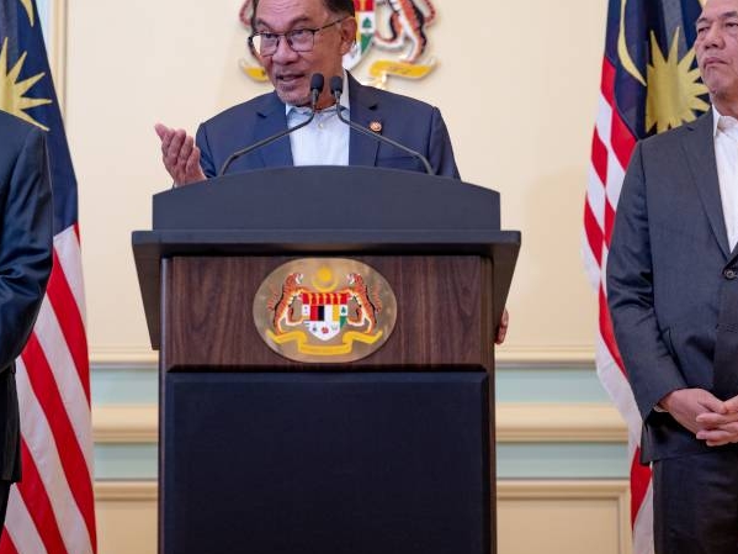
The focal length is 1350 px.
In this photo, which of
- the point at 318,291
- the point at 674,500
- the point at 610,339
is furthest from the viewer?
the point at 610,339

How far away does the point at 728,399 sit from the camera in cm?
271

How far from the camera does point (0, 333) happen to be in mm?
2443

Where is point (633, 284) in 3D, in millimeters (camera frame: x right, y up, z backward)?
(566, -15, -2906)

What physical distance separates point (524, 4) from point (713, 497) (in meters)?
1.94

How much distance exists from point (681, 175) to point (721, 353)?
0.41m

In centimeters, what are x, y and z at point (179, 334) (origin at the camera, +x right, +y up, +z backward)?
(-25, -8, -179)

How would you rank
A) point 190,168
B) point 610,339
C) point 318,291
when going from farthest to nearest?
point 610,339 > point 190,168 > point 318,291

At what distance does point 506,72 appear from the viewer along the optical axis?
416 centimetres

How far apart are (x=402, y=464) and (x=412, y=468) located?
1cm

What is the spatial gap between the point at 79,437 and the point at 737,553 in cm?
172

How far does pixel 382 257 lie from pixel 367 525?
13.9 inches

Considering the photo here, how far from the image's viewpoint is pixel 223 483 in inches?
70.1

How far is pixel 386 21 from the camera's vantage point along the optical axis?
13.6 ft

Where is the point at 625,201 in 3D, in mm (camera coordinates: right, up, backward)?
(563, 165, -2980)

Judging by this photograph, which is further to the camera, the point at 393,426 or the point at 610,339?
the point at 610,339

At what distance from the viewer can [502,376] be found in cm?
411

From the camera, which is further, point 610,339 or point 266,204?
point 610,339

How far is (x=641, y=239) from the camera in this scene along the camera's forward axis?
115 inches

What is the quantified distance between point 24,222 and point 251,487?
1.02m

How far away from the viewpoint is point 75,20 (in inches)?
162

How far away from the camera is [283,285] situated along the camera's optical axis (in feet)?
5.85
